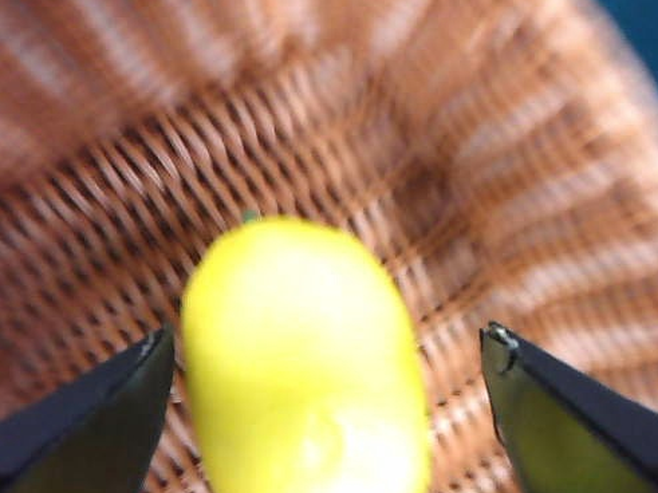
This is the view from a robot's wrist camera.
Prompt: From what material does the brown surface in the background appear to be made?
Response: Woven wicker or a similar fibre.

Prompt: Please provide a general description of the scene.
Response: A bright yellow, rounded object resembling a lemon lies against a brown woven basket. The dark tips of two gripper fingers are visible on either side of it. The image is somewhat blurred, and a small area of blue appears in the upper right corner.

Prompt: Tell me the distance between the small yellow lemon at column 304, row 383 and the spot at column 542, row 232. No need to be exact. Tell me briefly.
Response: About 8 centimetres apart.

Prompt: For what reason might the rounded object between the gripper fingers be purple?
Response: It is not purple; it is yellow.

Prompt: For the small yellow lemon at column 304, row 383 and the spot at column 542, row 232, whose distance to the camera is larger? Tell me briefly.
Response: The spot at column 542, row 232 is deeper.

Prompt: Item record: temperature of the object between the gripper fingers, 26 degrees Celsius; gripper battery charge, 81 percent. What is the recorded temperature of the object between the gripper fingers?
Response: The recorded temperature of the object is 26 degrees Celsius.

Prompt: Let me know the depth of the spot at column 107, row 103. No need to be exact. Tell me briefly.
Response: 18 centimetres from the camera.

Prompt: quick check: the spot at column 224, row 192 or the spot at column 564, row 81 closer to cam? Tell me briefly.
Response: The spot at column 564, row 81 is nearer.

